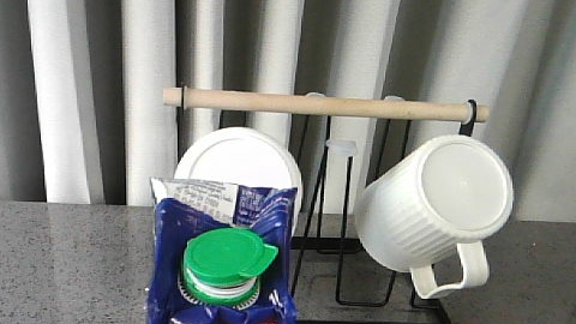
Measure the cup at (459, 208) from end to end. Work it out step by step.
Actual size ~ 11.4 cm
Edges: (385, 265), (508, 172)
Apparent size = sqrt((508 - 385)**2 + (265 - 172)**2) = 154 px
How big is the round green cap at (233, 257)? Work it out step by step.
Actual size ~ 3.4 cm
Edges: (184, 257), (275, 257)
Apparent size = 275 - 184 = 91 px
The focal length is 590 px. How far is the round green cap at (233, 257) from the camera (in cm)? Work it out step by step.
Depth = focal length * actual size / apparent size = 590 * 3.4 / 91 = 22.0 cm
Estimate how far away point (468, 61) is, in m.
0.575
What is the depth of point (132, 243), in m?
0.571
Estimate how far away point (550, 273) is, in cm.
59.1
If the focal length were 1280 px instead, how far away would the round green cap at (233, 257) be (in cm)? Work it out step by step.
Depth = focal length * actual size / apparent size = 1280 * 3.4 / 91 = 47.8 cm
